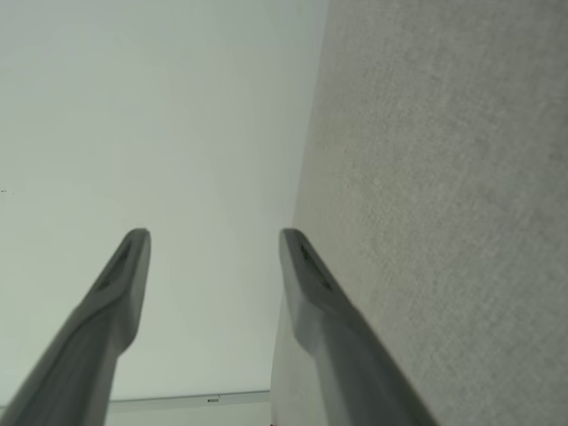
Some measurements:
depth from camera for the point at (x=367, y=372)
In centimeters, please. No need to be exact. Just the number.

7

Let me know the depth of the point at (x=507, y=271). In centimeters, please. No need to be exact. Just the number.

16

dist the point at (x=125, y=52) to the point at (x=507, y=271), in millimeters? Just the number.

546

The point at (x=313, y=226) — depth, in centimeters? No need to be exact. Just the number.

37

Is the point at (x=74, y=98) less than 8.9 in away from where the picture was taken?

No

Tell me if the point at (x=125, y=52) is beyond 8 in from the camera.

Yes

